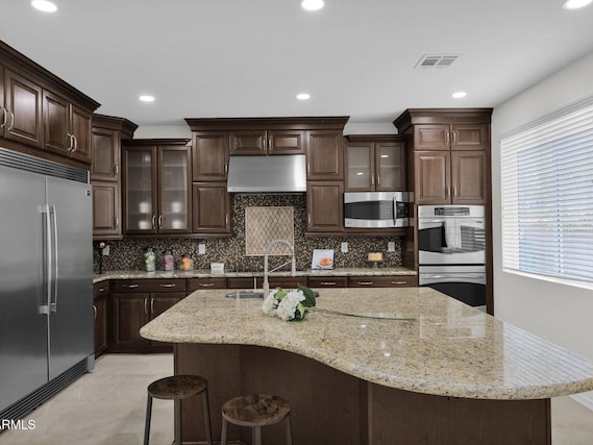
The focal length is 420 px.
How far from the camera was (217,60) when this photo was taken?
121 inches

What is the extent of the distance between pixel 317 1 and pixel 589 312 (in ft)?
9.34

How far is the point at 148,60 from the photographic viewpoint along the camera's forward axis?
305cm

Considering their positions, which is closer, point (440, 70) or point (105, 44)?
point (105, 44)

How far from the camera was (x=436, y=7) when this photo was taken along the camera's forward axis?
2374 millimetres

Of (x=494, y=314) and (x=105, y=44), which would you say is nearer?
(x=105, y=44)

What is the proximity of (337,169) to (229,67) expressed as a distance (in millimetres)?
1947

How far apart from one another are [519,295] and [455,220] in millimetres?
974

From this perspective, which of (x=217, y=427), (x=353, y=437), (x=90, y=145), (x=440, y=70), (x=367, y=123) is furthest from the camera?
(x=367, y=123)

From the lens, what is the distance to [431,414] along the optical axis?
5.15ft

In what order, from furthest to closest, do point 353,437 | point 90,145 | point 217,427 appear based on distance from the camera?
1. point 90,145
2. point 217,427
3. point 353,437

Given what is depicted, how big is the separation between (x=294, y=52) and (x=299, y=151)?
6.07 ft

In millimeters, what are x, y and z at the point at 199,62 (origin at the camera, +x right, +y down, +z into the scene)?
(-719, -1191, 3085)

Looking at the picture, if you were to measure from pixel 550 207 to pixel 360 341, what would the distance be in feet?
8.75

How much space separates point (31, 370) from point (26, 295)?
0.54 metres

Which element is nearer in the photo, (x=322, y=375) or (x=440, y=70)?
(x=322, y=375)

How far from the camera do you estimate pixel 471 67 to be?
3.26m

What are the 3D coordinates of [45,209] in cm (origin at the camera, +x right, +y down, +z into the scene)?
(-186, -9, 308)

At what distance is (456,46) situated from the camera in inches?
113

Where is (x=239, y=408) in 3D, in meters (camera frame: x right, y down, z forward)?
(-0.24, 0.78, 1.75)

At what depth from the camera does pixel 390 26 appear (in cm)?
258

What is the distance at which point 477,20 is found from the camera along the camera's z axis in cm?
252

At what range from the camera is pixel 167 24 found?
2513mm
